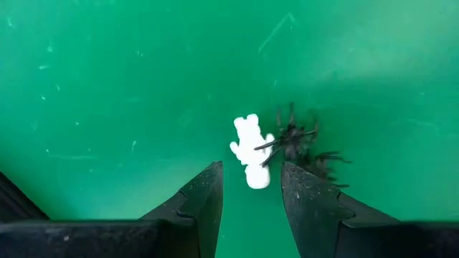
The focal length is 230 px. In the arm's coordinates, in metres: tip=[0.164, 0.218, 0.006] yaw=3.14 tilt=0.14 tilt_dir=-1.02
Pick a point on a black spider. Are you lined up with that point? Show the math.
Black spider: at (290, 140)
Spot straight below the gripper: (252, 169)
Gap right in the picture ≈ 0.018 m
Gap up in the picture ≈ 0.014 m
Picture right, in the arm's axes = (cos(yaw), sin(yaw)) = (cos(3.14), sin(3.14)) = (-1.000, 0.002)
Picture up, in the arm's axes = (-sin(yaw), cos(yaw)) = (-0.002, -1.000)
Move = gap right × picture right + gap up × picture up = 0.018 × (-1.000, 0.002) + 0.014 × (-0.002, -1.000) = (-0.018, -0.014) m
Goal = tip + move = (0.164, 0.218) + (-0.018, -0.014) = (0.146, 0.204) m
Length of the move = √((-0.018)² + (-0.014)²) = 0.023 m
Lined up (within 0.02 m)? 0.023 ≥ 0.02, so no
